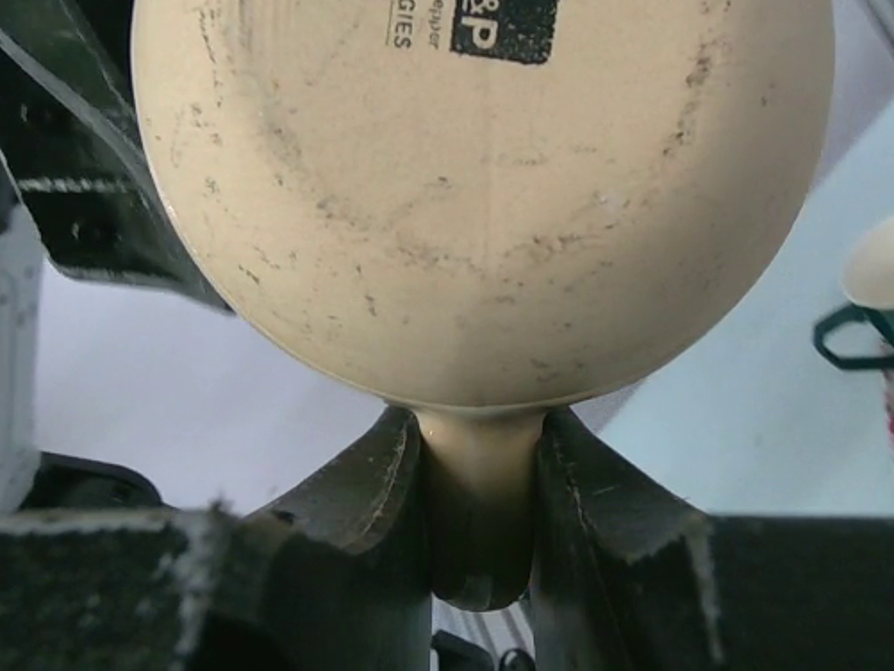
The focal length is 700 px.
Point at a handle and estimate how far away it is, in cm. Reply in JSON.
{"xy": [480, 457], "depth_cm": 10.0}
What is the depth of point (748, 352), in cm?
65.3
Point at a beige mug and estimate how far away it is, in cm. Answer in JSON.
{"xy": [484, 132], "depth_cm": 7.9}
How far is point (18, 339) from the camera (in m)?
0.314
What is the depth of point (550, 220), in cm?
7.9
